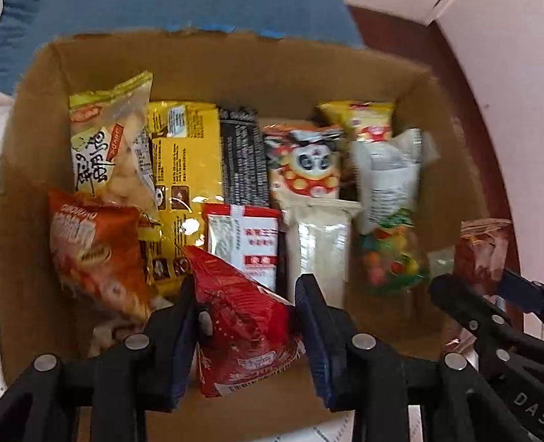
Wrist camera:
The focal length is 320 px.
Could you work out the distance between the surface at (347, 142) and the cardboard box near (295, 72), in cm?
Approx. 7.8 centimeters
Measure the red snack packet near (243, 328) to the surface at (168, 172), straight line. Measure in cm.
Approx. 14.7 centimeters
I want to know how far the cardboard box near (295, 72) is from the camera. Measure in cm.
Approx. 23.1 centimeters
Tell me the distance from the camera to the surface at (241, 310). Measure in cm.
Approx. 9.6 centimeters
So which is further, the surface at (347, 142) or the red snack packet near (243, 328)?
The surface at (347, 142)
